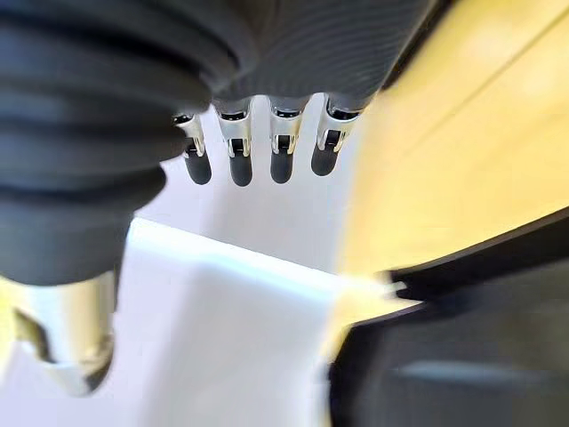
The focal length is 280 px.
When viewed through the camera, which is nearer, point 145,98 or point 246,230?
point 145,98

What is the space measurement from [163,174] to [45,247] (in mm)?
31

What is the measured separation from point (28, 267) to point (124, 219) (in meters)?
0.03

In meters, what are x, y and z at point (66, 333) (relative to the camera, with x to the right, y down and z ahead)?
(-0.066, 0.034, 0.090)

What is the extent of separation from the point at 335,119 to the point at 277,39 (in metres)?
0.08

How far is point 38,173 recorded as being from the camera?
0.05m

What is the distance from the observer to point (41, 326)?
86 mm

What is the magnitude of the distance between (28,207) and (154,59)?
0.04 metres

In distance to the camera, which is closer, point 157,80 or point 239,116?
point 157,80

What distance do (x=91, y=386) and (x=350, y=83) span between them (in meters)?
0.14

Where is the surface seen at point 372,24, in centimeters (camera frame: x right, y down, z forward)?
(2.4, -4.7, 6.6)

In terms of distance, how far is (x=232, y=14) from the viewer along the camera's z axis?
50 mm

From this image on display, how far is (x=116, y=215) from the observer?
0.06 meters

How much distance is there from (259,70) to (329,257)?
658 millimetres

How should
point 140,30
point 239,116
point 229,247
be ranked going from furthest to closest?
1. point 229,247
2. point 239,116
3. point 140,30

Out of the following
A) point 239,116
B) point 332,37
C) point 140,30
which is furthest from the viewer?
point 239,116

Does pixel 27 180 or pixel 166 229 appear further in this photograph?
pixel 166 229

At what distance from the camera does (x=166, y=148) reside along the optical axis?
0.06 metres

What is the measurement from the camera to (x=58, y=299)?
0.266 ft

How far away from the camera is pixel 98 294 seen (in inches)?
3.46

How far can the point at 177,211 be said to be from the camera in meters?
0.70

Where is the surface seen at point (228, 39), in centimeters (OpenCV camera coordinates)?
(-0.8, -3.6, 5.4)

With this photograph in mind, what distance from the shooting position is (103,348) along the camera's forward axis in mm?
104
